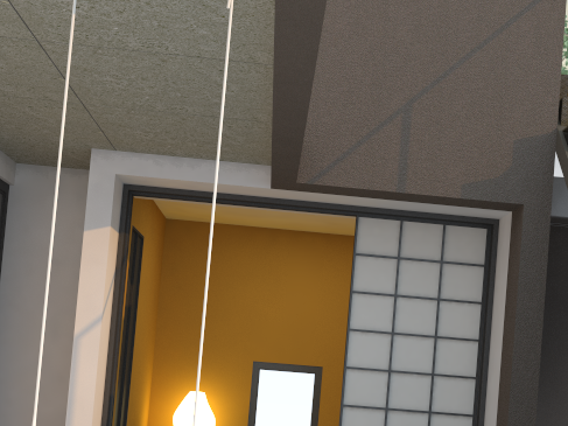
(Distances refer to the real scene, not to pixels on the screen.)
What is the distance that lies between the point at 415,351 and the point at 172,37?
349 centimetres

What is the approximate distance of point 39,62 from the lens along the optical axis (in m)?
4.77

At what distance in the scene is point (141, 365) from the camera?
8.75 m

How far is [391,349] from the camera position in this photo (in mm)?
6966

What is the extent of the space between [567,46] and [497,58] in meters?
7.41

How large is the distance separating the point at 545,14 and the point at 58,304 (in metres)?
3.82

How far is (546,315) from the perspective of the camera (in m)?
6.67

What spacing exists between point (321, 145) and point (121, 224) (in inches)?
59.7

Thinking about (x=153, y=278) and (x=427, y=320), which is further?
(x=153, y=278)

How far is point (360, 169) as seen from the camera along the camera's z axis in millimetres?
6364

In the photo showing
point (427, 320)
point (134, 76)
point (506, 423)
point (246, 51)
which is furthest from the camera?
point (427, 320)

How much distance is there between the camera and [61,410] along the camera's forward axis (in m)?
7.23

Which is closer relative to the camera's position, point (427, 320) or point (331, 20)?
point (331, 20)

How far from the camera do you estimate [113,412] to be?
732 cm

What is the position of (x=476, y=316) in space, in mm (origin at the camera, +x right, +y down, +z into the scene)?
(1331, 715, 7027)

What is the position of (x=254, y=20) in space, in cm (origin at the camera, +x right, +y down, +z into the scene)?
(-10, -70, 390)

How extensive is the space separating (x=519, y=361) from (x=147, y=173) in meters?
2.62

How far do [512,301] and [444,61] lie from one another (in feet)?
5.10

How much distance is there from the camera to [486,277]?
704cm

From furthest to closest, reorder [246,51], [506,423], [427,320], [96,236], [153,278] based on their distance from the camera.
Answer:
[153,278] > [427,320] > [96,236] > [506,423] > [246,51]

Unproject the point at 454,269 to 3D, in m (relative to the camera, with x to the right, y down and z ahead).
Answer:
(1.18, 0.39, 7.07)

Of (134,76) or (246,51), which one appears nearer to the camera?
(246,51)

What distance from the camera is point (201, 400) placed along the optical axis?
9.27m
